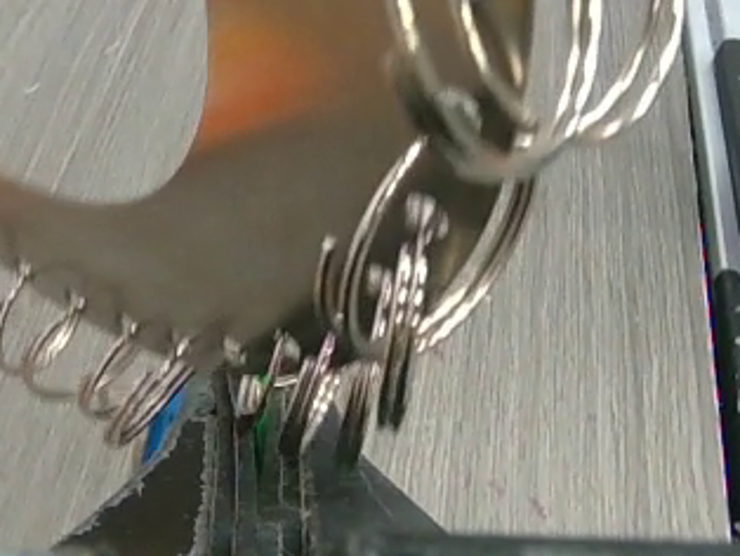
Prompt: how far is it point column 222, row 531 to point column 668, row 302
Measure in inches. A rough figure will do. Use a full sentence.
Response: The direct distance between point column 222, row 531 and point column 668, row 302 works out to 14 inches.

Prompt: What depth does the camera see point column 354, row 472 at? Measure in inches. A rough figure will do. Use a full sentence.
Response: The estimated depth of point column 354, row 472 from the camera is 4 inches.

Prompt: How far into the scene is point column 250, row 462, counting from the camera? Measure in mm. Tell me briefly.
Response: The depth of point column 250, row 462 is 108 millimetres.

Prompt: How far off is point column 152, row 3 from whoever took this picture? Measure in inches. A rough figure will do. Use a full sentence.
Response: The camera is separated from point column 152, row 3 by 19 inches.

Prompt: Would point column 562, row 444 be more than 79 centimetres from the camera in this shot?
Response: No.

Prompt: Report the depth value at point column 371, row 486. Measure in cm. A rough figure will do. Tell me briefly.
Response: Point column 371, row 486 sits 10 centimetres from the camera.

